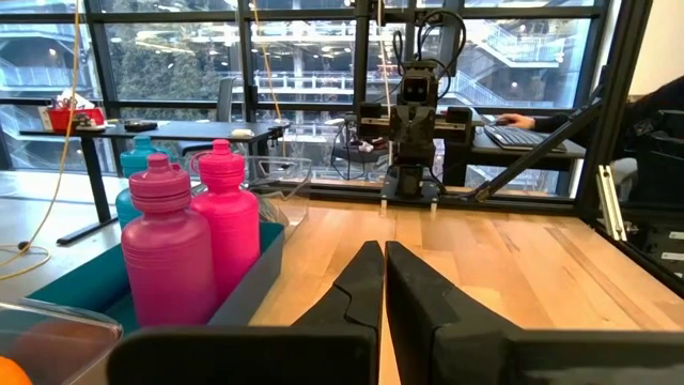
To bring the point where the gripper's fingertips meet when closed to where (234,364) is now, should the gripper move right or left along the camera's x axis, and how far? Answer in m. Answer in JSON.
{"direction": "left", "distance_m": 0.022}

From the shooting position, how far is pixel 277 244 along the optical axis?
0.459m

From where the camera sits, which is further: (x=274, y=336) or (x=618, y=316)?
(x=618, y=316)

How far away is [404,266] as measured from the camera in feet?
0.280

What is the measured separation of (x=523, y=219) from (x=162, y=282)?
0.670 meters

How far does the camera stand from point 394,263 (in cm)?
8.8

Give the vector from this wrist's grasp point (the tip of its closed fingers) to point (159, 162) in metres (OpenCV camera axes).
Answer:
(-0.172, -0.049, 0.191)

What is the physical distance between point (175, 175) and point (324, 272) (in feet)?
0.867

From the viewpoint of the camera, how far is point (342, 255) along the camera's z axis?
551 millimetres

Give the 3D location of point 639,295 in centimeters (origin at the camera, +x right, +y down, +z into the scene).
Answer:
(38.8, 13.1, 45.1)

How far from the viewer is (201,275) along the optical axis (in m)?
0.322

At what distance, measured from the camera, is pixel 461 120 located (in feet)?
1.868

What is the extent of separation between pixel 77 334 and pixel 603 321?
527mm

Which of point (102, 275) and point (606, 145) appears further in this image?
point (606, 145)

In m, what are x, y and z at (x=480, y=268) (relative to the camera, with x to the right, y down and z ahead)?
(0.201, 0.108, 0.513)

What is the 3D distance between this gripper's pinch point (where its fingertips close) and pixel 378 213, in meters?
0.624

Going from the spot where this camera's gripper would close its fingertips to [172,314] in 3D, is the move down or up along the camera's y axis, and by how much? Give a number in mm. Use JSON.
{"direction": "down", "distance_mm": 90}

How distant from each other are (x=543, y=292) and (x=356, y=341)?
51.2 centimetres

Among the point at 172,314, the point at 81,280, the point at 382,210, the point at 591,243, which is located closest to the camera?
the point at 172,314

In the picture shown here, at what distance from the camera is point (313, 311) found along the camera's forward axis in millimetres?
63

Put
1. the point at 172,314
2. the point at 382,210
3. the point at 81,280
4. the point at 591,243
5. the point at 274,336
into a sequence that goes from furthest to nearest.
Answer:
1. the point at 382,210
2. the point at 591,243
3. the point at 81,280
4. the point at 172,314
5. the point at 274,336

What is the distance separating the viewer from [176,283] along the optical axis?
0.306m

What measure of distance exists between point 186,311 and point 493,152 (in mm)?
985

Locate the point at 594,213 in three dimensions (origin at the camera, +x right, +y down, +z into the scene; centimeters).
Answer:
(51.1, 3.4, 70.1)

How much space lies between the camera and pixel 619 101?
0.629 m

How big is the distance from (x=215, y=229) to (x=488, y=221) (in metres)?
0.544

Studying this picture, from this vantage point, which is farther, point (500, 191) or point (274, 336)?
point (500, 191)
